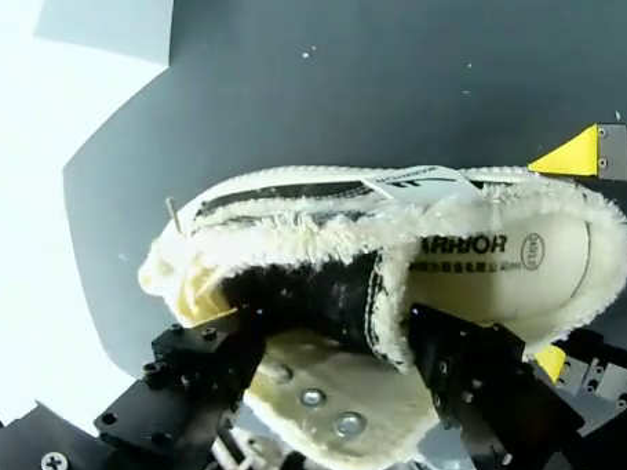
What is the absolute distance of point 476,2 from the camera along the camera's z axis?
104mm

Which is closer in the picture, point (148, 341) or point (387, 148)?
point (387, 148)

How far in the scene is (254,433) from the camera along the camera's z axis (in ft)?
0.841

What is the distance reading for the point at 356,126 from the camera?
5.99 inches

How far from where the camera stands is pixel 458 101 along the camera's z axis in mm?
125

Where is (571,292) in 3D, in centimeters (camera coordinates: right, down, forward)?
(11.4, 3.0, 9.1)

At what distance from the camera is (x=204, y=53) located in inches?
7.47

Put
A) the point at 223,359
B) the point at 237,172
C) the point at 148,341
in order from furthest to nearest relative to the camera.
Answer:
the point at 148,341 > the point at 237,172 > the point at 223,359

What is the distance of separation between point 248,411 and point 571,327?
27.6 centimetres

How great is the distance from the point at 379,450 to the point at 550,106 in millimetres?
172

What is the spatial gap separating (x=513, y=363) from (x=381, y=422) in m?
0.049

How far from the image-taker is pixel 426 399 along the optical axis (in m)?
0.084

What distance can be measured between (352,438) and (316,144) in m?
0.149

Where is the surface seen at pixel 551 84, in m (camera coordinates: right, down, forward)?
(0.125, -0.076, 0.099)

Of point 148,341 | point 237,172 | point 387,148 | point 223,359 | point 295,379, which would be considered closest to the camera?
point 223,359

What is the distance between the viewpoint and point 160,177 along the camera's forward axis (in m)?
0.233

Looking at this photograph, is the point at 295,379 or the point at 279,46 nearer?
the point at 295,379

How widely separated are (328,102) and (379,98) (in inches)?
1.20

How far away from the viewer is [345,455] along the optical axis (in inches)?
3.07

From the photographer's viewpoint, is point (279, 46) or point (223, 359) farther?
point (279, 46)

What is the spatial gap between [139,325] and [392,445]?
0.343 metres

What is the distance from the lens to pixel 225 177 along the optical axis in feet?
0.652

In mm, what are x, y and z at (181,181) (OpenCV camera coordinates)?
(-110, -42, 221)
